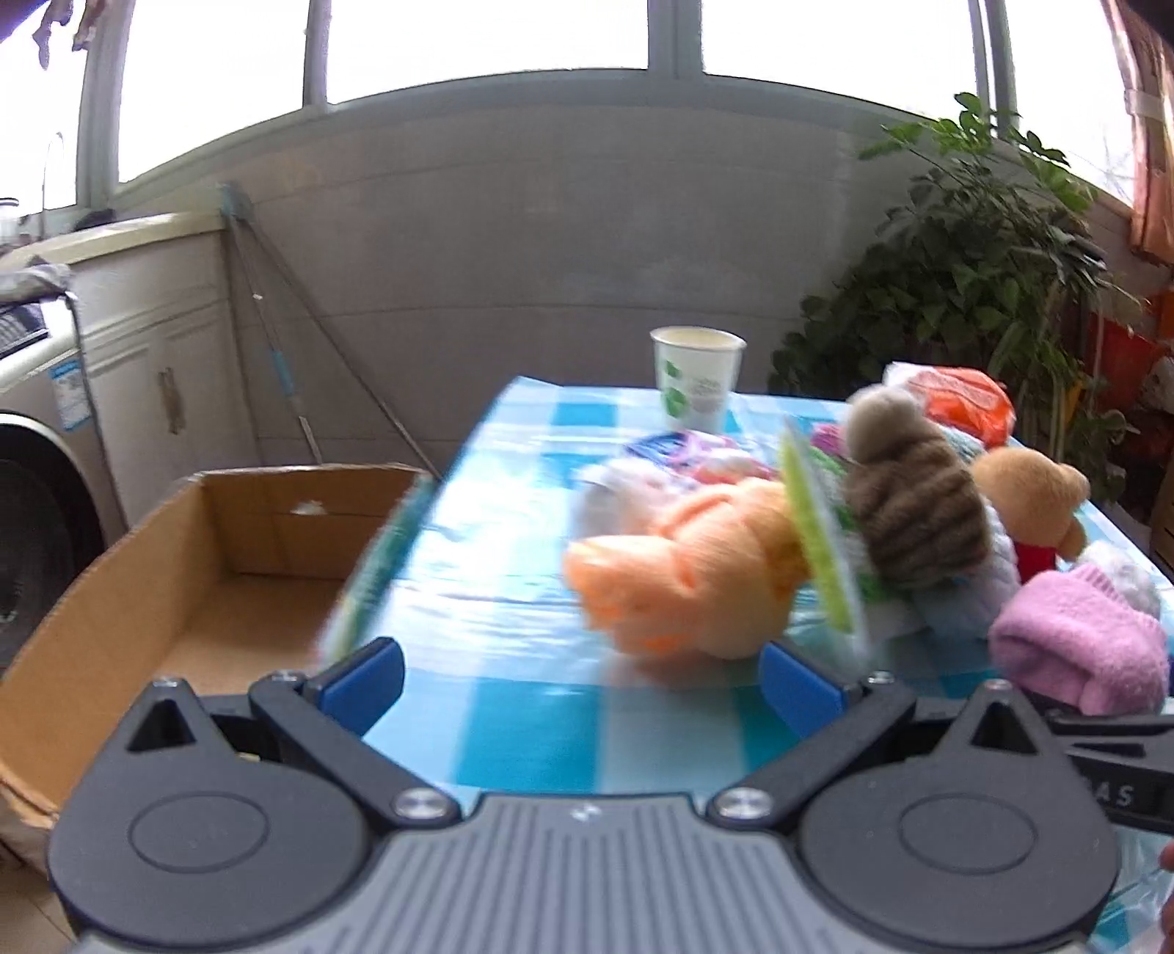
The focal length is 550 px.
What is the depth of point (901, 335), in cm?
76.6
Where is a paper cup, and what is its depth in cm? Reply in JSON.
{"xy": [698, 362], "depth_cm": 40.1}
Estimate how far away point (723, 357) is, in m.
0.401
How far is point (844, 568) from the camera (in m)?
0.180
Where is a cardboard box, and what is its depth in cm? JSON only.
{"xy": [221, 591], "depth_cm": 39.5}
